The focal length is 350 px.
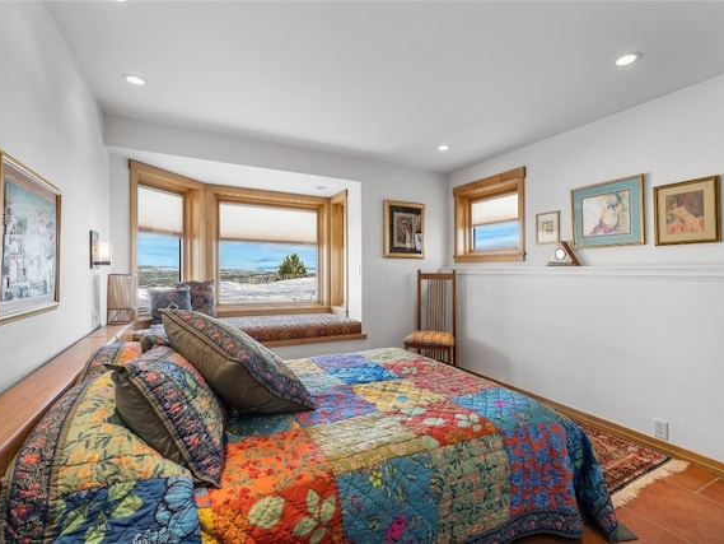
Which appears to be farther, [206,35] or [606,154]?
[606,154]

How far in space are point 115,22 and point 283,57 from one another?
2.74 feet

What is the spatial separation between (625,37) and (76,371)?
3.09m

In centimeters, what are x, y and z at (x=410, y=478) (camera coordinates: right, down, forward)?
(17, 70, 120)

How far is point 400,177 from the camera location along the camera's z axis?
4235 mm

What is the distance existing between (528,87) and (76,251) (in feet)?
9.96

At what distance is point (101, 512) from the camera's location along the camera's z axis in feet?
2.75

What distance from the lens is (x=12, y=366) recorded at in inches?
52.4

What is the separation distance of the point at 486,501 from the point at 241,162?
324 cm

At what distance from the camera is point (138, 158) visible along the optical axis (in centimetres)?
323

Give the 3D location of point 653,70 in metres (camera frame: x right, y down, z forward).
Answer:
(1.82, -1.26, 2.16)

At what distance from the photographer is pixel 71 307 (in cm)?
201

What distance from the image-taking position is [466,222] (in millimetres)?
4356

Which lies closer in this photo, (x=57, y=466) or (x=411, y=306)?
(x=57, y=466)

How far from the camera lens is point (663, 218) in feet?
8.03

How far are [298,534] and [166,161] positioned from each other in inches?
131

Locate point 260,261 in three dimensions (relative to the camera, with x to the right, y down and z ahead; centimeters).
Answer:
(-130, -13, 456)

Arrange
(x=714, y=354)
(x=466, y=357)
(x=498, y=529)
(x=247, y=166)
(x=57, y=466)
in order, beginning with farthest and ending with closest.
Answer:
(x=466, y=357) → (x=247, y=166) → (x=714, y=354) → (x=498, y=529) → (x=57, y=466)

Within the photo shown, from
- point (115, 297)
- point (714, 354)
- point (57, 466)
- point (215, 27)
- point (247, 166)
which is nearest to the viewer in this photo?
point (57, 466)

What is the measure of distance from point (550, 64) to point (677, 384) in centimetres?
228

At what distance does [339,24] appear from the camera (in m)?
1.82

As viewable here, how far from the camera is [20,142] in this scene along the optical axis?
1.42 metres

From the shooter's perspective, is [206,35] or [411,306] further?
[411,306]
